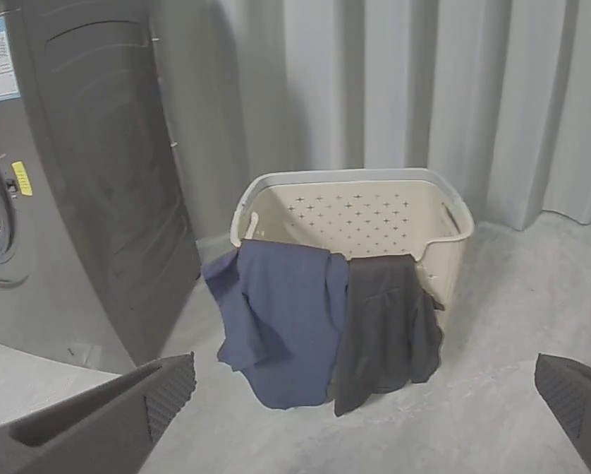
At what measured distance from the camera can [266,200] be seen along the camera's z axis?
2.394 feet

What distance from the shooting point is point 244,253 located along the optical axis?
52.5 cm

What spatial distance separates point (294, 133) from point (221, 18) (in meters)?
0.367

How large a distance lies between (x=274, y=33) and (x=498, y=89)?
0.620 metres

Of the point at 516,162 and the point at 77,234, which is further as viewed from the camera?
the point at 516,162

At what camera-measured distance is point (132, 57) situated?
65.3 cm

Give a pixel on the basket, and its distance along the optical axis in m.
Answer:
(357, 217), 0.769 m

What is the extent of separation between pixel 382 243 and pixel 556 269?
54.9cm

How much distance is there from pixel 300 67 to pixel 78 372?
3.006ft

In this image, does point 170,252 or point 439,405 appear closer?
point 439,405

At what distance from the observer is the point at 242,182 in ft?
3.496

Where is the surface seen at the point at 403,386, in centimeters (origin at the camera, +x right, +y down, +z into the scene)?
(20.4, 30.3, 69.5)

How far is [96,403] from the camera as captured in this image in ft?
0.245

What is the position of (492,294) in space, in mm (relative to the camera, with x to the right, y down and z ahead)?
(493, 161, 852)

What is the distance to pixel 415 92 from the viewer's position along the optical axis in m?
0.832

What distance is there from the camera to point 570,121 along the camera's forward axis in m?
0.857

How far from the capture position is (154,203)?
78.7cm

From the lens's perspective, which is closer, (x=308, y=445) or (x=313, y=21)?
(x=308, y=445)
